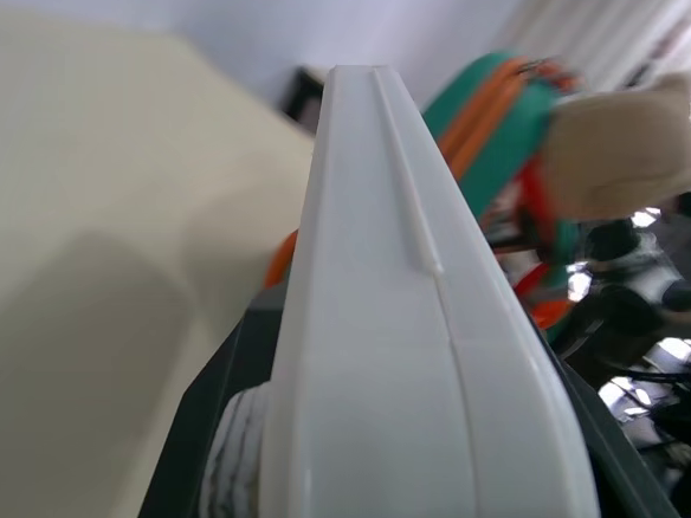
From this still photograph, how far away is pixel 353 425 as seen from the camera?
6.1cm

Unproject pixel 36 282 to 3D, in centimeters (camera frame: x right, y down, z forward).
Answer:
(-14.3, 1.1, 21.1)

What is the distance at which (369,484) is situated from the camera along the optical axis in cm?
5.6

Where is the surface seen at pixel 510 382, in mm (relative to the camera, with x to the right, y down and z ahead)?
(24, 18, 67)

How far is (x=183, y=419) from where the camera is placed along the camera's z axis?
68mm

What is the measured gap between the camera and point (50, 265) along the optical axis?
223mm

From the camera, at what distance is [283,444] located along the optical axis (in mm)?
61

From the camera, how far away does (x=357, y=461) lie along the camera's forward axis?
5.8 cm

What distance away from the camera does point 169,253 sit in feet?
0.904

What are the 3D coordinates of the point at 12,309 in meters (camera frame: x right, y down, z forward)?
(-0.143, 0.022, 0.196)

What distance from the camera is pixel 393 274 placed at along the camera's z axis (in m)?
0.066

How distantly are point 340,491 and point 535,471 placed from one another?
25 millimetres

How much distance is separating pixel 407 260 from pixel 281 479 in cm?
3.4

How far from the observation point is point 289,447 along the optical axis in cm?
6.0
